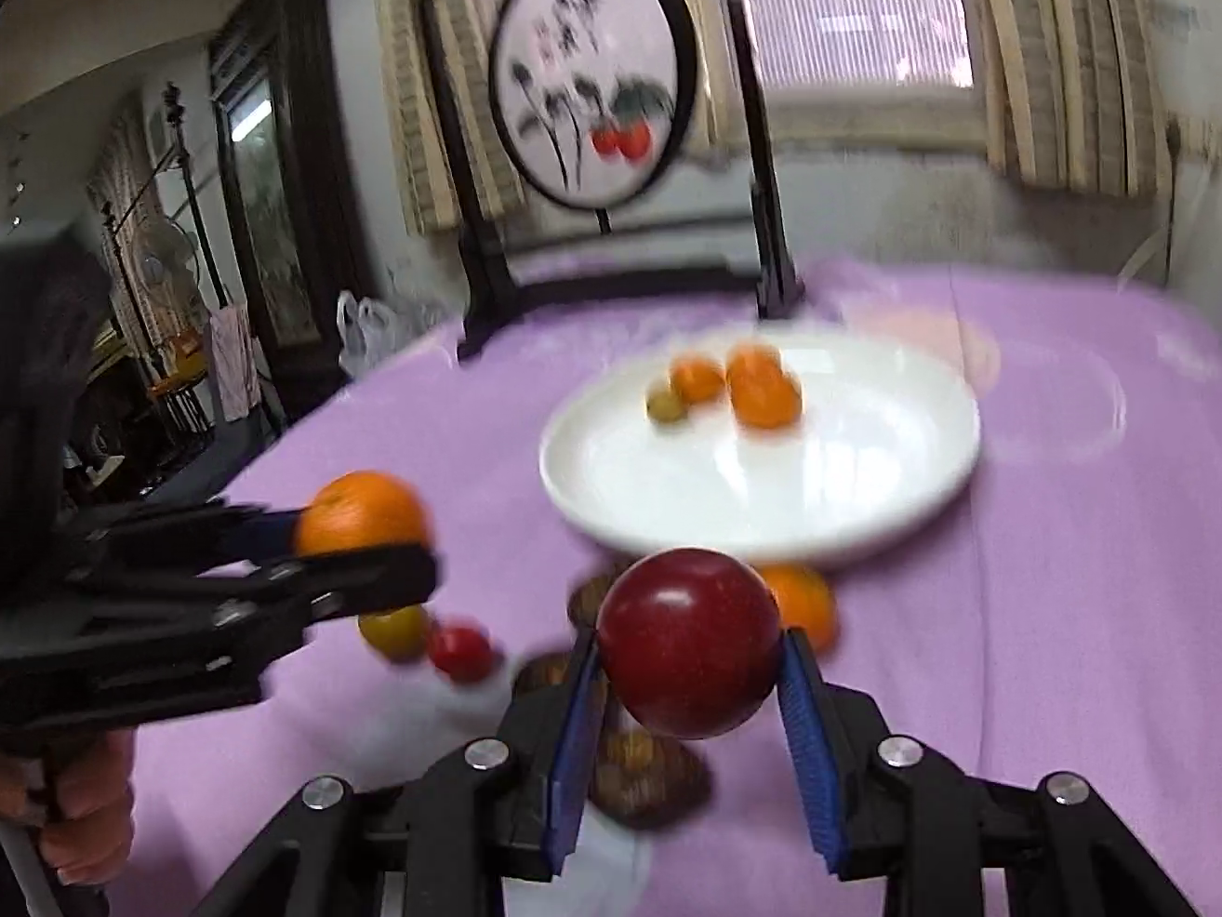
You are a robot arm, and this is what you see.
Prompt: What horizontal direction, left or right, takes the red tomato at <462, 650> to the white plate at <886, 441> in this picture?
Response: right

Prompt: The white plate at <886, 441> stays where it is. Does the dark red fruit at <690, 625> need to be moved left or right to reach it?
Response: right

Prompt: Is the width of the dark red fruit at <690, 625> too great for fingers that open to 0.058 m? Return a boolean.
Response: false

